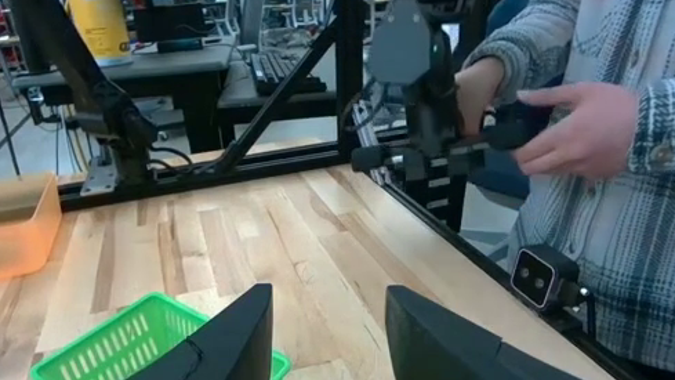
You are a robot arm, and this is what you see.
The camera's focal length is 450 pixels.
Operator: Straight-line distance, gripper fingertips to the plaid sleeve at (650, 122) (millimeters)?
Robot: 354 mm
